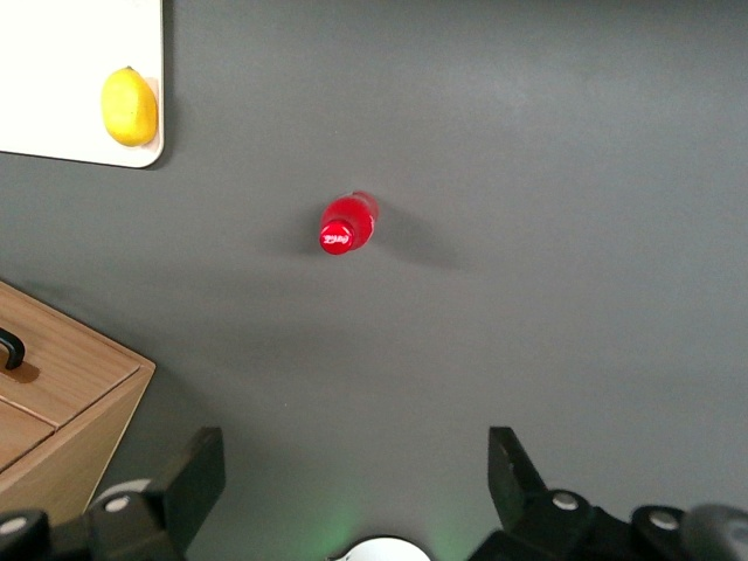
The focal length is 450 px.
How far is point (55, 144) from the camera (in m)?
0.537
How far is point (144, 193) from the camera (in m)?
0.554
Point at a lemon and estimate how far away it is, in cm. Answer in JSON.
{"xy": [129, 105], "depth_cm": 48.1}
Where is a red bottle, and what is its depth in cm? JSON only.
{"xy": [347, 224], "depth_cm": 37.5}
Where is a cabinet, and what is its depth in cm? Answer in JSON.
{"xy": [64, 397], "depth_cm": 48.0}
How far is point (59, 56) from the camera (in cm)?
51.2
